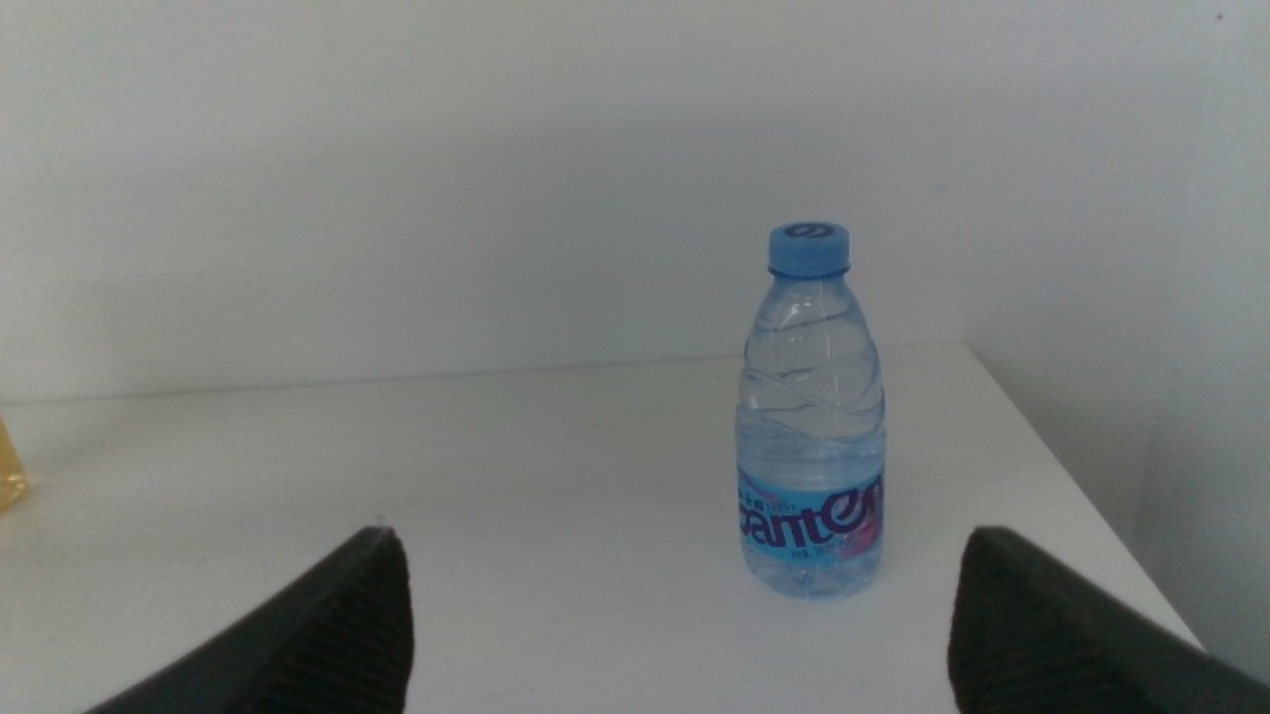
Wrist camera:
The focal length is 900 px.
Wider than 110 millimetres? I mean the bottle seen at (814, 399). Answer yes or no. No.
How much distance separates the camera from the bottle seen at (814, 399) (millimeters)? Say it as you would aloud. Three hundred sixty-eight millimetres.
